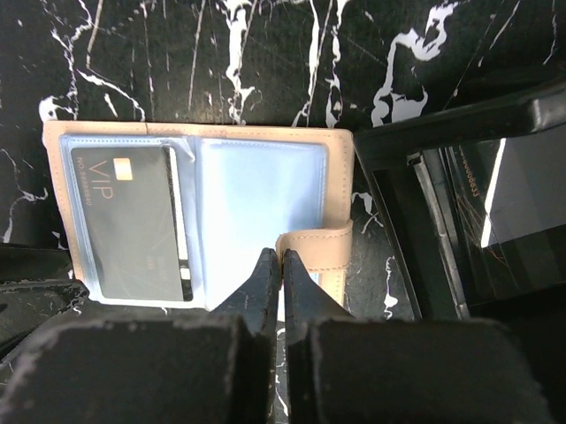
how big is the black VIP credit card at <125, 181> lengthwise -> 8.6 centimeters
